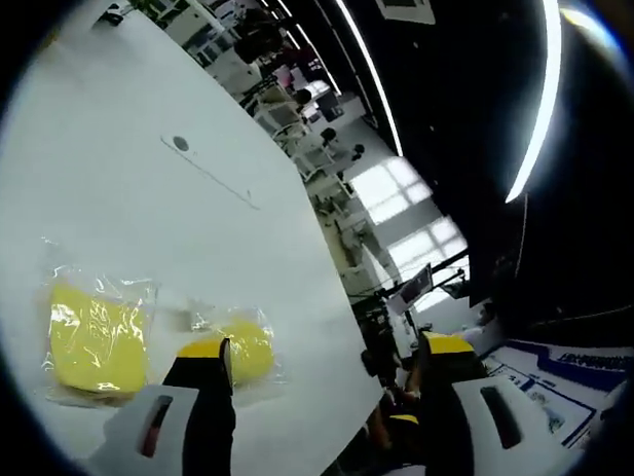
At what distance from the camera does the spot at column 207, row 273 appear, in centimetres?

I'd say 27.3 centimetres.

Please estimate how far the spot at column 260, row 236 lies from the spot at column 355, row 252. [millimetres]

Looks like 4598 millimetres.

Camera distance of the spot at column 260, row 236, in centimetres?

Close to 46.5 centimetres.

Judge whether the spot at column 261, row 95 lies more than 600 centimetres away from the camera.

No

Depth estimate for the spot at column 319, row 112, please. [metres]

3.373 metres.

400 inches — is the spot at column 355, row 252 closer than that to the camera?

Yes

